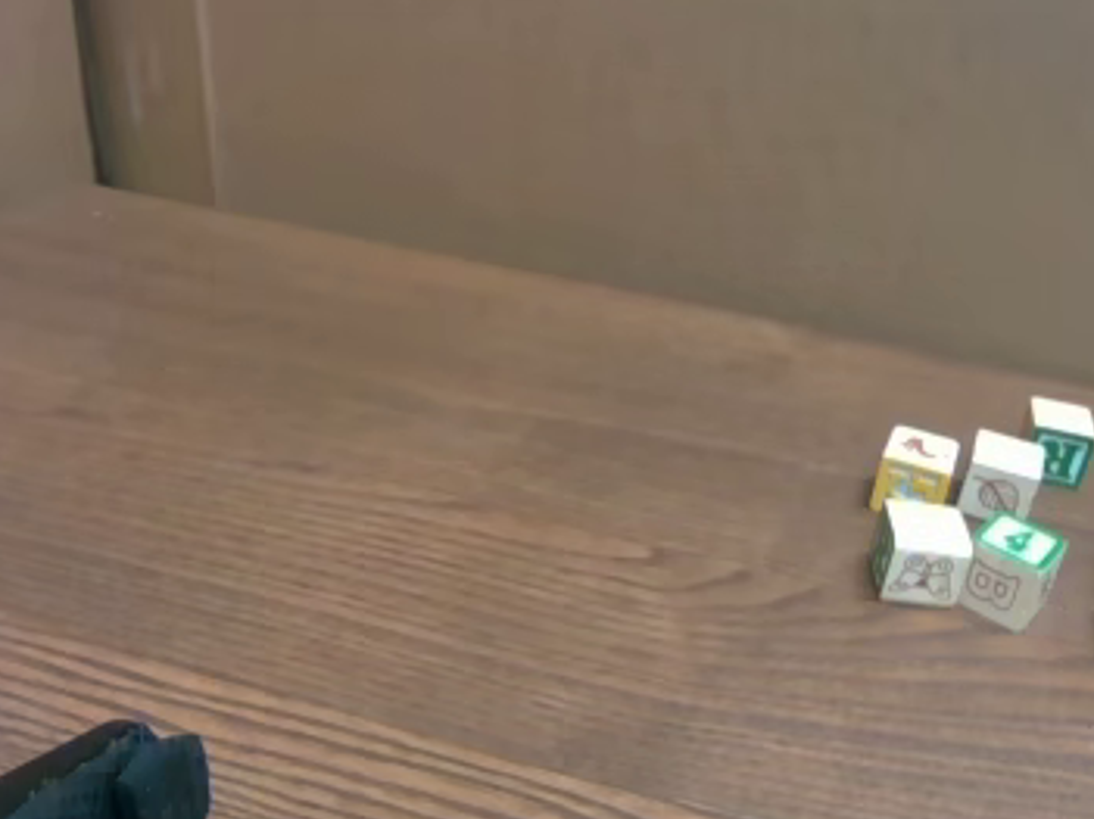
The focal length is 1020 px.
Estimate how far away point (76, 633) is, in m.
0.33
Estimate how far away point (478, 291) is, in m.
0.62
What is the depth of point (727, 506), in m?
0.45
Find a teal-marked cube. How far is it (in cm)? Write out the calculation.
Position in the image: (1061, 421)
Endpoints: (1052, 484), (1068, 402)
Size in pixels = √((1068 − 1052)² + (484 − 402)²) = 84 px
True size ≈ 4.2 cm
Distance = focal length × true size / size in pixels = 1020 × 4.2 / 84 = 51.0 cm
